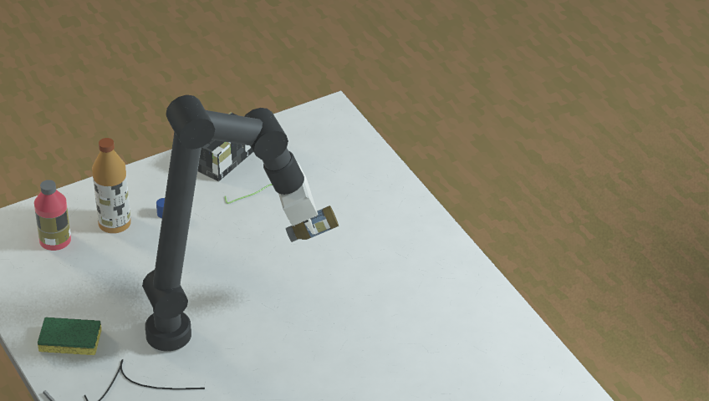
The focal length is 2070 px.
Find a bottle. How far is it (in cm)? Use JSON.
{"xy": [318, 223], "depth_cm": 389.9}
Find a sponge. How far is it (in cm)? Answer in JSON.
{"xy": [69, 336], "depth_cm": 392.2}
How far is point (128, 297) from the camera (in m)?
4.04
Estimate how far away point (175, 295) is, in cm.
384.4
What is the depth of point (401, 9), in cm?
617.6
